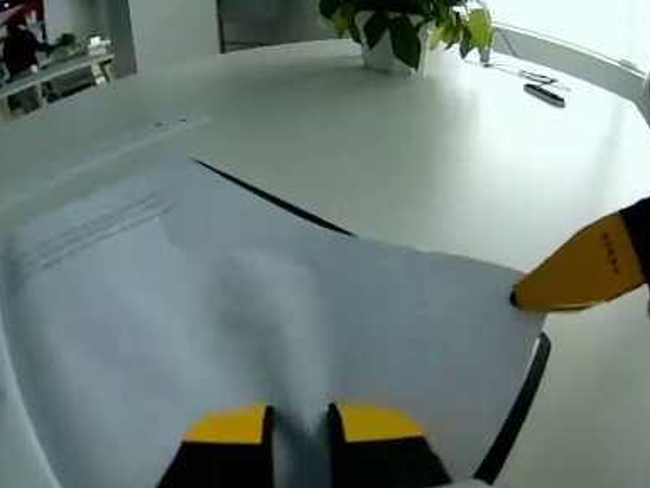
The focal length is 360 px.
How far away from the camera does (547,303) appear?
0.347 feet

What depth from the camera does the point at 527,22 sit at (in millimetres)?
1553

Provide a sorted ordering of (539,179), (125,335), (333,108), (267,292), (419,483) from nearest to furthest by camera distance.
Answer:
(419,483) → (125,335) → (267,292) → (539,179) → (333,108)

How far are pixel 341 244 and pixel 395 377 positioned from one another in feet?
0.288

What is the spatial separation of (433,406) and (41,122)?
77.4cm

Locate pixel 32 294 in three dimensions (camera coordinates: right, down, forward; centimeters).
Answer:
(-16.4, 2.9, 15.0)

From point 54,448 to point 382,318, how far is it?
5.88 inches

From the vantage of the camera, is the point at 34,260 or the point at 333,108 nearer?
the point at 34,260

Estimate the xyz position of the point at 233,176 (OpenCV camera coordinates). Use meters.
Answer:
(-0.074, -0.056, 0.282)

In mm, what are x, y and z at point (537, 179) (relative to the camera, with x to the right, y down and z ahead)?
(205, -61, 295)

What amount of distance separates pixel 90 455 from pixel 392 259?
0.166 meters

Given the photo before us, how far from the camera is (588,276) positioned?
3.71 inches

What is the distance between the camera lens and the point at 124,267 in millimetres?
175

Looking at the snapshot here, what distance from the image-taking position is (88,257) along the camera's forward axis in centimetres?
17.9

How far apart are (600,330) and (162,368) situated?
227 mm

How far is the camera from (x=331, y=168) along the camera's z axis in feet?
0.962

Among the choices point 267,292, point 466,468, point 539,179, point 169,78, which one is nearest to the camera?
point 466,468

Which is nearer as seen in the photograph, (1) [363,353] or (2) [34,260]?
(1) [363,353]

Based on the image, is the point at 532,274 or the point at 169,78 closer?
the point at 532,274

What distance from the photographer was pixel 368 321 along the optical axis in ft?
0.497

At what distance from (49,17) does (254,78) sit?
22.467 ft

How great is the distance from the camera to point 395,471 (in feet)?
0.231

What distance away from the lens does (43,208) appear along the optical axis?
0.249m
